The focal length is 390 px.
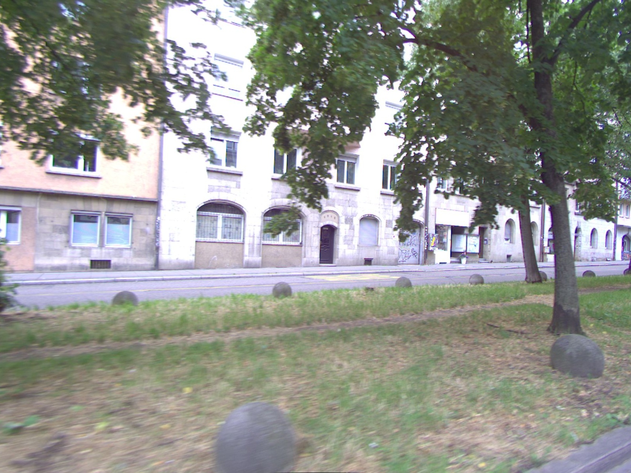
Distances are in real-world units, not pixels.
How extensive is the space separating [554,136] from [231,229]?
1491 cm

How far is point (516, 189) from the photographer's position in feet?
19.2

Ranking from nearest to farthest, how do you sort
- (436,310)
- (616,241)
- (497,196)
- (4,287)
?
(497,196) < (4,287) < (436,310) < (616,241)

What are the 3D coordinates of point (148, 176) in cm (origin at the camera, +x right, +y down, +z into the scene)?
(-710, -243, 1661)

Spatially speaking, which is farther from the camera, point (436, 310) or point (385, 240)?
point (385, 240)

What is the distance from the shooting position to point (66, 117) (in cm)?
616

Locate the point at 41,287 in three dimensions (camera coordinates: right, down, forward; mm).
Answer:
(-7524, 1355, 10753)

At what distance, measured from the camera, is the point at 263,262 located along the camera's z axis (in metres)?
19.6

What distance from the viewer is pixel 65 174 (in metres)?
15.2

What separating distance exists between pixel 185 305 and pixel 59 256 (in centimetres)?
1085

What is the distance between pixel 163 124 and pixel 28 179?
13623 millimetres

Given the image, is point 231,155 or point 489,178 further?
point 231,155

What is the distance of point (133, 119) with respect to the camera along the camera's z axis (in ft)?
14.9

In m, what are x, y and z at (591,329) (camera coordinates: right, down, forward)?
(4.22, 1.37, 5.87)

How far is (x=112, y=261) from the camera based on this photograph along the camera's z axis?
52.6 ft

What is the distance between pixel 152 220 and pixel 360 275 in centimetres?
912

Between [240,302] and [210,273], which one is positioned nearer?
[240,302]

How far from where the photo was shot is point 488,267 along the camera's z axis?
74.7ft

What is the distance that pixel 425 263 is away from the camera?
76.4 ft

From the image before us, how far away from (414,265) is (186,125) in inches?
750

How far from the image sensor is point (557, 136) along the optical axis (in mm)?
6460

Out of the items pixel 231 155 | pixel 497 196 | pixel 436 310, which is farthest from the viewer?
pixel 231 155

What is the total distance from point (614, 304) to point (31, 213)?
18.2 meters
